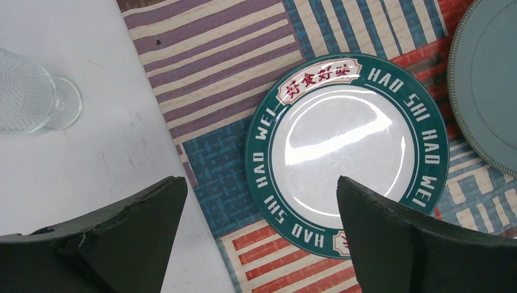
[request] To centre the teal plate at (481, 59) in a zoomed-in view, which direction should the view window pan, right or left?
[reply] right
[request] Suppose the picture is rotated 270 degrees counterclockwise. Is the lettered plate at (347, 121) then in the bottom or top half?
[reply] bottom
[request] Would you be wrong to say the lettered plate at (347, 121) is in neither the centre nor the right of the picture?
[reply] yes
